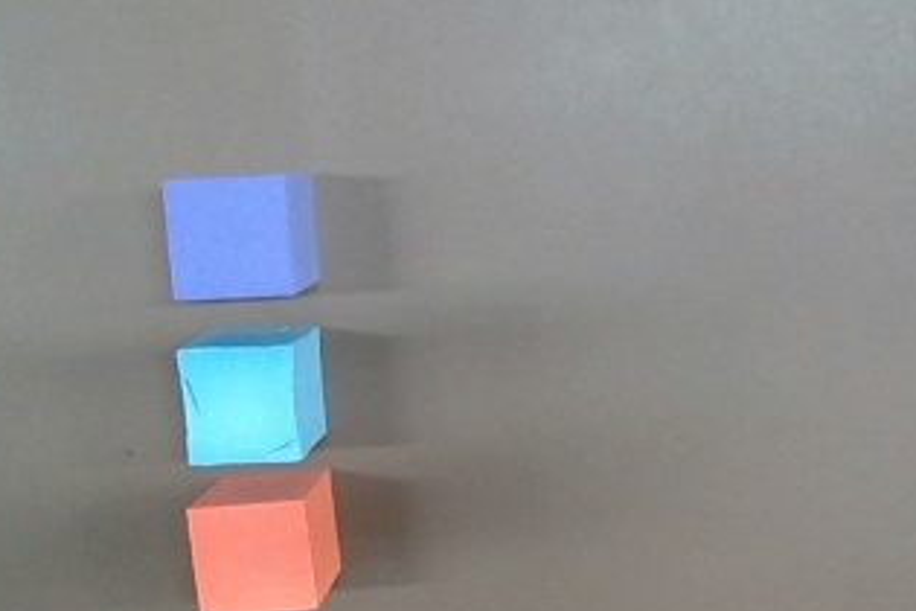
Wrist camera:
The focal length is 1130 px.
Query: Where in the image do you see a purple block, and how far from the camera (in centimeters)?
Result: (231, 237), 55.8 cm
